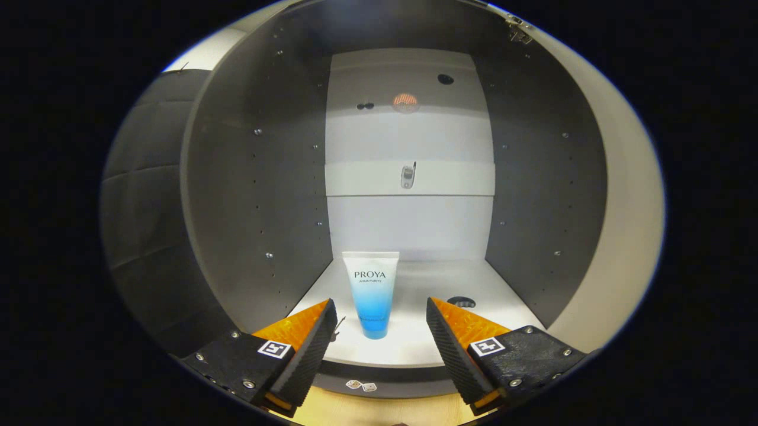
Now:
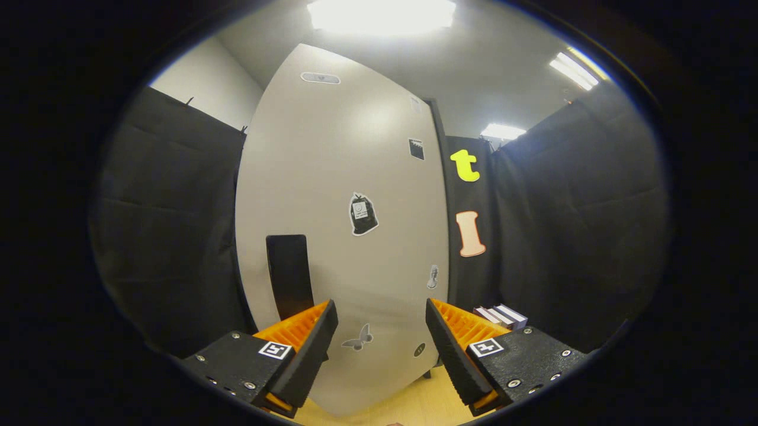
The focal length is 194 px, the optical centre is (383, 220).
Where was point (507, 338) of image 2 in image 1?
on the gripper
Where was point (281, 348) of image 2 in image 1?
on the gripper
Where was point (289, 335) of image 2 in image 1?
on the gripper
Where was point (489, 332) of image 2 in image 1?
on the gripper
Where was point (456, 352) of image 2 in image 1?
on the gripper
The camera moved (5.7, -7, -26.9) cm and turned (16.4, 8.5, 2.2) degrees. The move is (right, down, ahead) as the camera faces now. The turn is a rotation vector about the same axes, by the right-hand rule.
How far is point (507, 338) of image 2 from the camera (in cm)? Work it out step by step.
In image 1: it moves with the camera, so can't triangulate
Depth: about 6.4 cm
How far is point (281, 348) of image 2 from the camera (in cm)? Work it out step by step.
In image 1: it moves with the camera, so can't triangulate
Depth: about 6.4 cm
